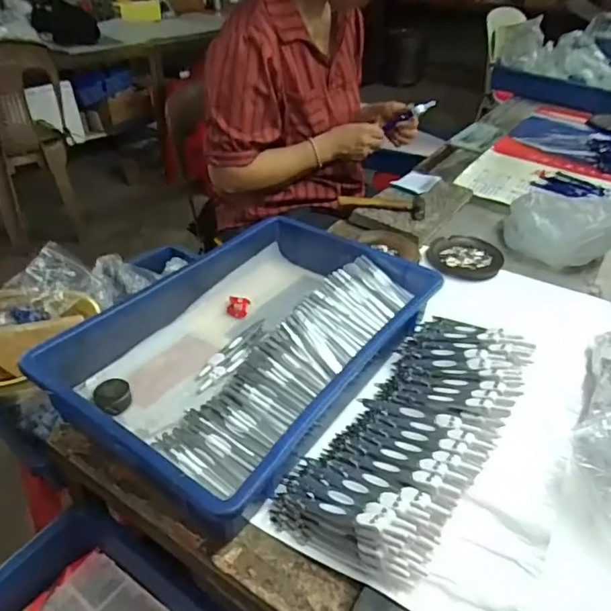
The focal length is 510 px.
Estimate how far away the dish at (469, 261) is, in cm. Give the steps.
Edge pixels: (426, 251), (503, 264)
Physical span: about 13.0 cm
Span in the image = sqrt((503 - 426)^2 + (264 - 251)^2) = 78 px
Distance from the camera = focal length * physical span / span in the image = 510 * 13.0 / 78 = 85.0 cm
